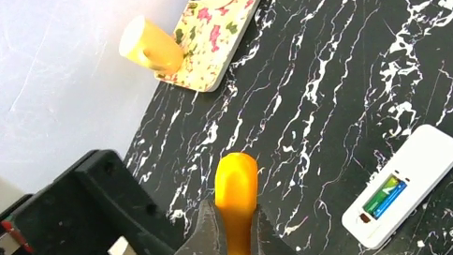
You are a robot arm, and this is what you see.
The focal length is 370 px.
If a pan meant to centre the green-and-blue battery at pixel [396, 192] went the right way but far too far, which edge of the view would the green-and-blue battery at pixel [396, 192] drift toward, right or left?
left
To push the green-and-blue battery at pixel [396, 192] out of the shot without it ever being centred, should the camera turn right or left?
left
